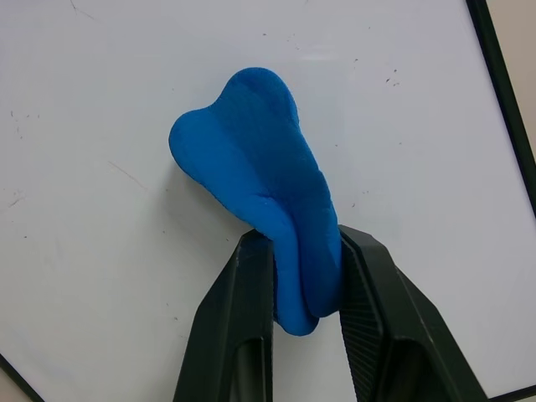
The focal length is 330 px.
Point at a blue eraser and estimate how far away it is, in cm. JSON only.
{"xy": [240, 146], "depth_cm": 9.4}
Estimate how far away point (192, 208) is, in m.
0.11
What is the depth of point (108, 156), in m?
0.11
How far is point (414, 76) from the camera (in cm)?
10.6
